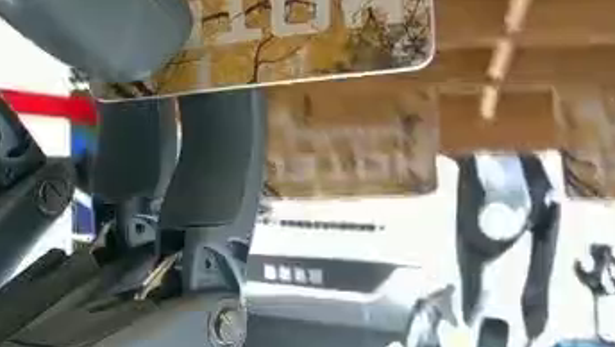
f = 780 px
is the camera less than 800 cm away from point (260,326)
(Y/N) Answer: Y
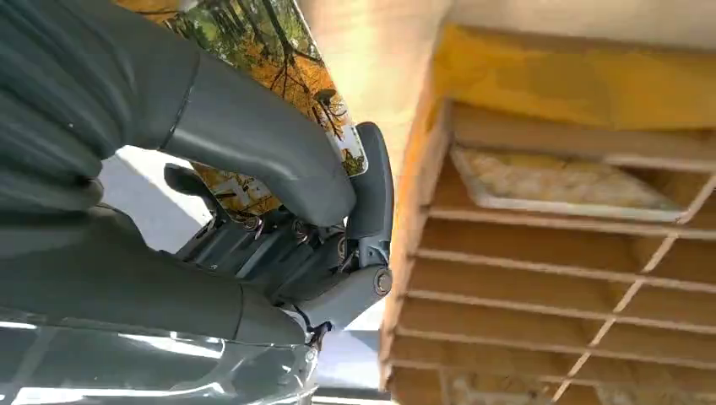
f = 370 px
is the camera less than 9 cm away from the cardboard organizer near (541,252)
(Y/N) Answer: N
